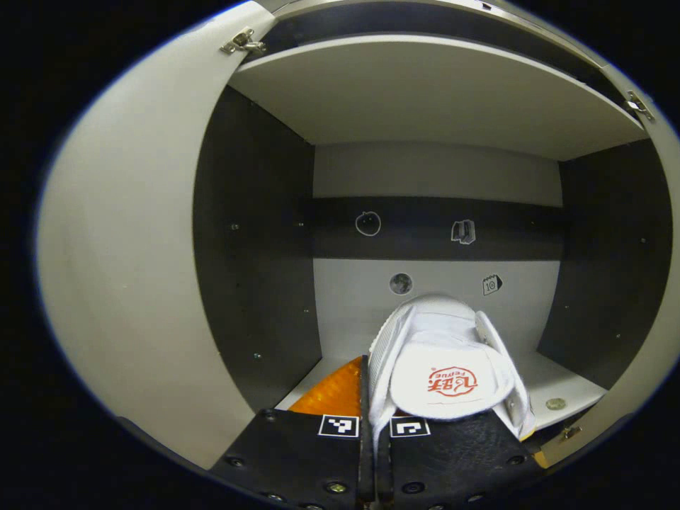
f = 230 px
I'd like the distance from the camera to the surface at (429, 169). [centimeters] -> 30.4 cm
Let me know the depth of the surface at (426, 428). [centimeters] -> 5.7 cm
quick q: the surface at (559, 174) under 10 cm from the cam? -> no
Give me the range from the camera to the surface at (258, 212). [centimeters] -> 22.5 cm
how far the surface at (389, 270) from the surface at (336, 349)
[centimeters] -> 19.3 cm
What's the distance from my viewpoint to the surface at (389, 270) in centimeters? -> 33.8 cm
Is the surface at (336, 349) nearer to the camera than the surface at (289, 312), or the other way round? -> the surface at (289, 312)
In three-dimensional space, how far apart are the surface at (559, 174) and the surface at (258, 212) in centimeters? -> 49.4 cm
